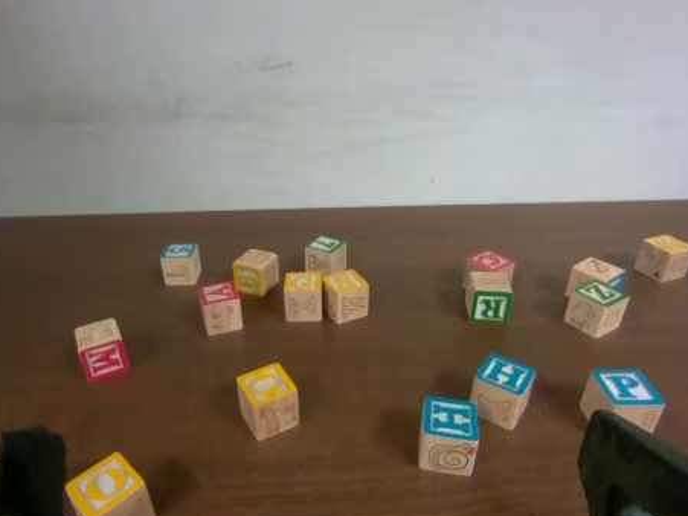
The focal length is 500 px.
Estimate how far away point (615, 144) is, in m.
0.580
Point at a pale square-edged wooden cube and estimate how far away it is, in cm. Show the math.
Position in the image: (267, 388)
Edge pixels: (257, 370), (281, 431)
Span in the image = sqrt((281 - 257)^2 + (431 - 370)^2) = 66 px
Actual span ≈ 4.1 cm
Depth = focal length * actual span / span in the image = 500 * 4.1 / 66 = 31.1 cm
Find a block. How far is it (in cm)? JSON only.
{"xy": [109, 489], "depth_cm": 24.8}
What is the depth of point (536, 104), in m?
0.558
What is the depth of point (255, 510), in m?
0.269
